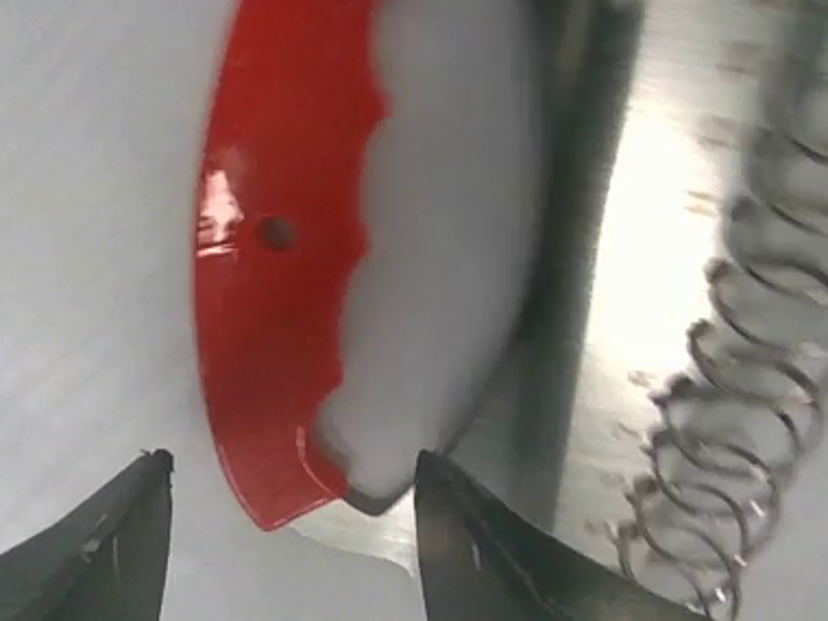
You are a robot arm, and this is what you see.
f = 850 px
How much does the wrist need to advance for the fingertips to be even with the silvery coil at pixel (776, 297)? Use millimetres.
14 mm.
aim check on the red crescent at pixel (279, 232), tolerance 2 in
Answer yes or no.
yes
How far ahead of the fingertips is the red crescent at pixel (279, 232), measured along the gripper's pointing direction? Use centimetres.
Roughly 2.7 cm ahead of the tips.
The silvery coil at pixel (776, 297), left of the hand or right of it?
Right.
